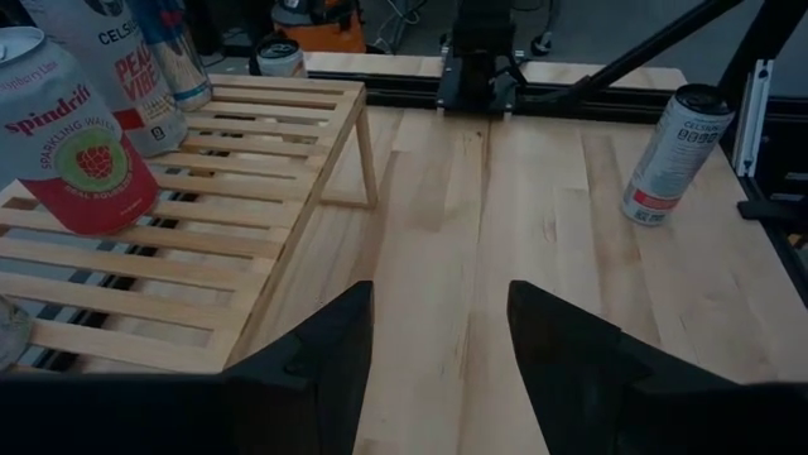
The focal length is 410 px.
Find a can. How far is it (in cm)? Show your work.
Pixel: (697, 115)
Edges: (631, 217), (715, 88)
Apparent size = √((715 - 631)² + (217 - 88)²) = 154 px
Actual size ≈ 15.7 cm
Depth = focal length × actual size / apparent size = 410 × 15.7 / 154 = 41.8 cm
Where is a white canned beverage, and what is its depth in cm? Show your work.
Pixel: (282, 63)
Edges: (256, 56), (303, 58)
Apparent size = √((303 - 256)² + (58 - 56)²) = 47 px
Actual size ≈ 5.7 cm
Depth = focal length × actual size / apparent size = 410 × 5.7 / 47 = 49.7 cm
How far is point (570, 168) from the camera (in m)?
0.57
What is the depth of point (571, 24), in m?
2.87
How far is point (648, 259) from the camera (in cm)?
45.9
